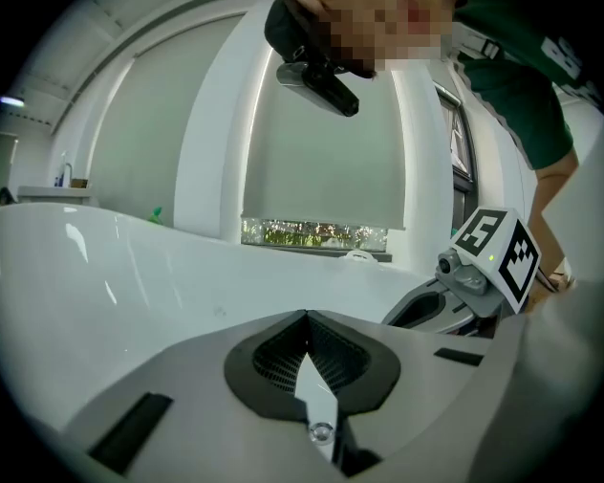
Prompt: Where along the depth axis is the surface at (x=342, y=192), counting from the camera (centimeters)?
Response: It's 58.2 cm away.

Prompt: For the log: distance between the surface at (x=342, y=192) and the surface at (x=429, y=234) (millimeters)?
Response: Roughly 413 mm in a straight line.

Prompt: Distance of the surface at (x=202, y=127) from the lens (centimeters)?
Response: 37.0 cm, roughly.

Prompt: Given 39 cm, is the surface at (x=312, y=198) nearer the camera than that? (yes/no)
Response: no

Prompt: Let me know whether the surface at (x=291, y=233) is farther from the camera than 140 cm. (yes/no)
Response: no

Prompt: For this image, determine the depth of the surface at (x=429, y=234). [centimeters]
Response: 48.2 cm or so.

